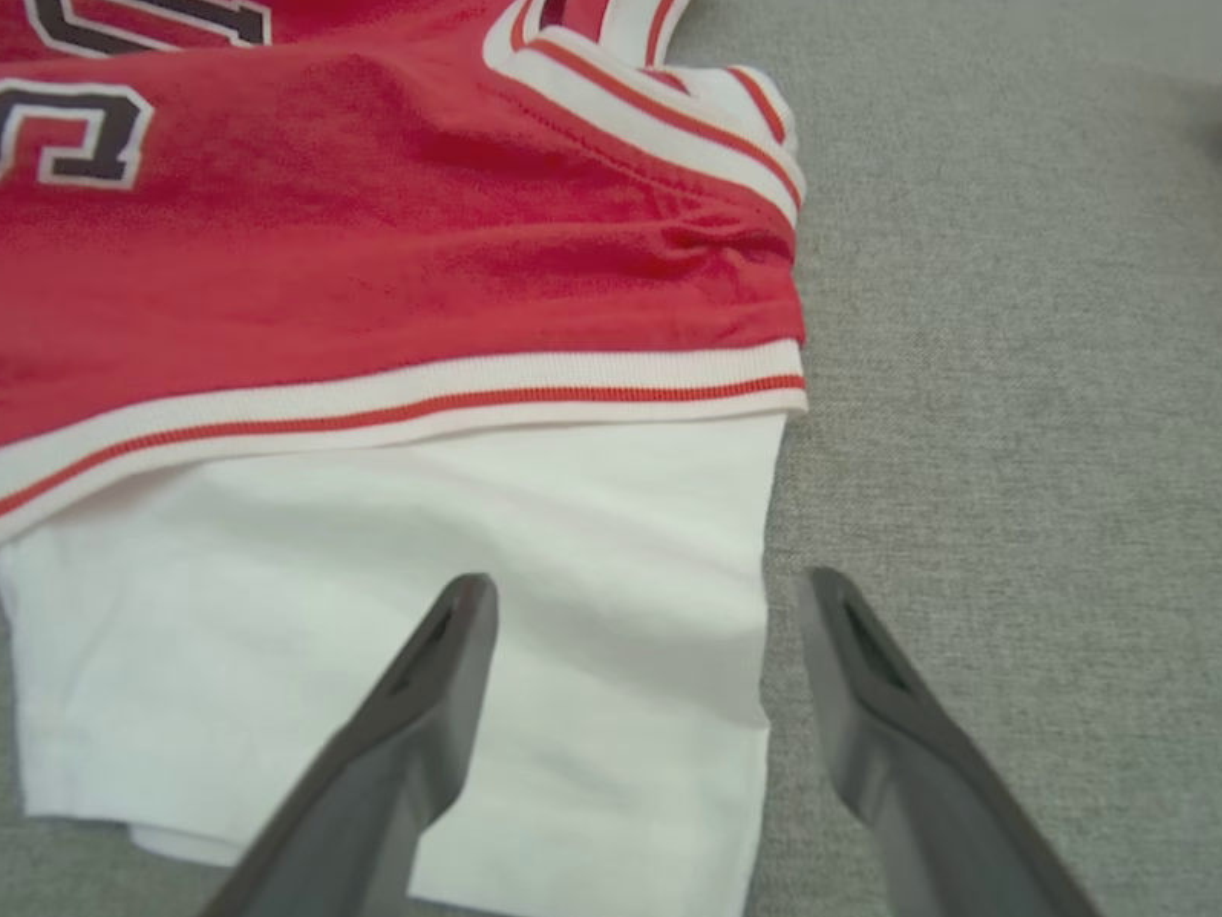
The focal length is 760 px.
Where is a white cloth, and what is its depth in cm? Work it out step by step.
Location: (219, 594)
Edges: (13, 645), (757, 684)
Size in the image = sqrt((757 - 13)^2 + (684 - 645)^2) = 745 px
Real size ≈ 12.7 cm
Distance from the camera = focal length * real size / size in the image = 760 * 12.7 / 745 = 13.0 cm
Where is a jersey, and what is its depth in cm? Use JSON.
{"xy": [89, 234], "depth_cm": 16.5}
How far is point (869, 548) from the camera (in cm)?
14.9
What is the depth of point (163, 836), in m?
0.121
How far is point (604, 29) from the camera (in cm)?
21.6
